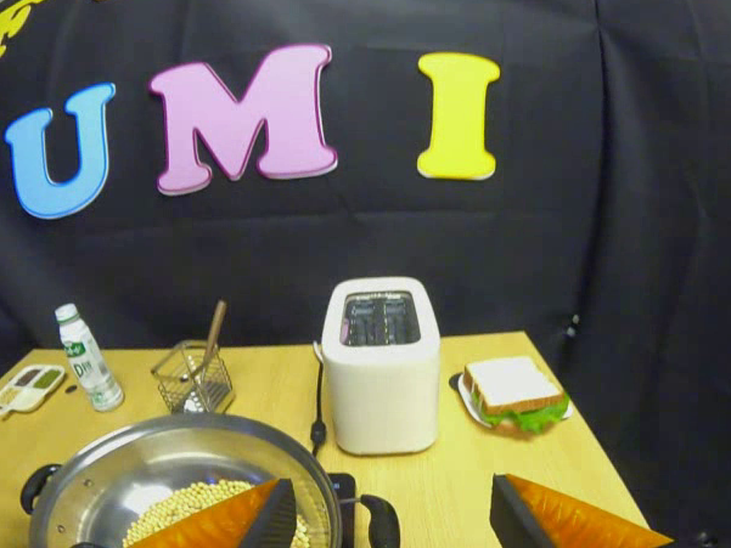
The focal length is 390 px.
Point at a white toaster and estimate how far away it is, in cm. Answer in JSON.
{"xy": [378, 327], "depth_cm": 43.8}
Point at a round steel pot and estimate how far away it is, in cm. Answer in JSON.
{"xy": [86, 495], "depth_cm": 25.3}
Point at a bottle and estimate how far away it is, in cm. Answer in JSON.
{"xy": [97, 382], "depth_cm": 49.9}
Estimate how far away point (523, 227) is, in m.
0.806
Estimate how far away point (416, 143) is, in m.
0.696
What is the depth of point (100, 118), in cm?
55.1
